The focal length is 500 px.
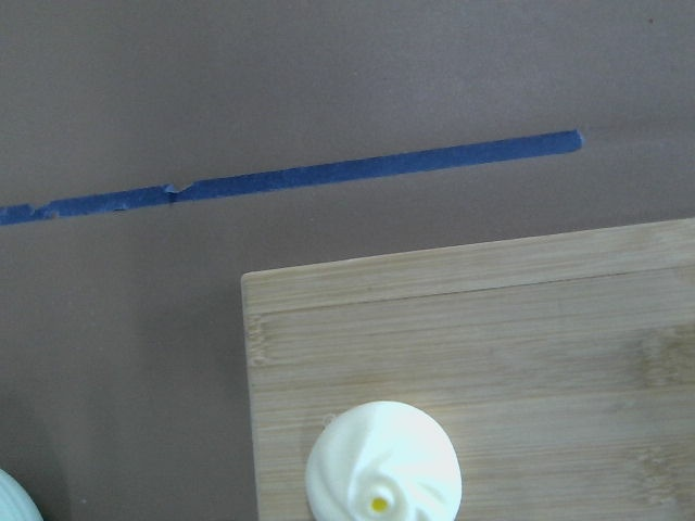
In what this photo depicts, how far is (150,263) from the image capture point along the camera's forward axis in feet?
0.829

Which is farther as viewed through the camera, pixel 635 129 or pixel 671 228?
pixel 635 129

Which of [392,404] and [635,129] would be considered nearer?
[392,404]

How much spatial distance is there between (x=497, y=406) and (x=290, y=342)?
3.58 inches

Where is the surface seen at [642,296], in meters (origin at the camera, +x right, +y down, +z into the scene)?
(0.118, 0.015, 0.202)

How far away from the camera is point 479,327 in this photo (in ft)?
0.689

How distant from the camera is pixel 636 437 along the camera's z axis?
0.197m

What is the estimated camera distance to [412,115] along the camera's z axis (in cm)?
24.2

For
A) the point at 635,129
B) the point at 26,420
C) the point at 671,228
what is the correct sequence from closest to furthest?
1. the point at 671,228
2. the point at 635,129
3. the point at 26,420

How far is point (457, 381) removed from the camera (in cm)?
20.9

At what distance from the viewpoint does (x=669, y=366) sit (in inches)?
7.79

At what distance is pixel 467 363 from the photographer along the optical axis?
0.209 metres

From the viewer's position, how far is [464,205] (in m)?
0.234

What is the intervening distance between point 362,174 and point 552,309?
10.5 centimetres

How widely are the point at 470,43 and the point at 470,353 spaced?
0.147m

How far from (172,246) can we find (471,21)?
18.4cm

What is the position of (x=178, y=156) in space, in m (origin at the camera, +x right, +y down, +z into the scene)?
(-0.087, -0.052, 0.257)

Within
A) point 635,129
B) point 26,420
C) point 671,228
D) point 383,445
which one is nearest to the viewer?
point 383,445

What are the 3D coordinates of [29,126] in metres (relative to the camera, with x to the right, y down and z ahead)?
(-0.173, -0.072, 0.271)

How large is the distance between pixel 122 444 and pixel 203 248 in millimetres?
104

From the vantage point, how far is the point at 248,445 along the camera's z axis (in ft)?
0.772

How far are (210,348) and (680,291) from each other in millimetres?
207

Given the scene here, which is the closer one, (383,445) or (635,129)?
(383,445)
